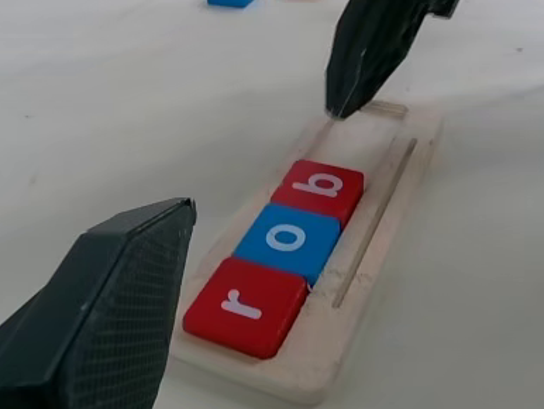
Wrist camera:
how far away is the spot at (x=393, y=243) from the camera in this shot
(in cm)
~22.0 cm

Is the camera more than 30 cm away from the spot at (x=241, y=248)? (yes/no)
no

In three-dimensional space, how far apart are the spot at (x=62, y=182) and the spot at (x=247, y=203) in cm?
~8.6 cm

As seen in the photo, which lies farther from the camera: the spot at (x=275, y=351) or the spot at (x=492, y=99)?
the spot at (x=492, y=99)

closer to camera: the spot at (x=526, y=50) or the spot at (x=62, y=182)?
the spot at (x=62, y=182)

How far away does the spot at (x=247, y=203) sit from the point where this was shot in cm?
~24.0 cm

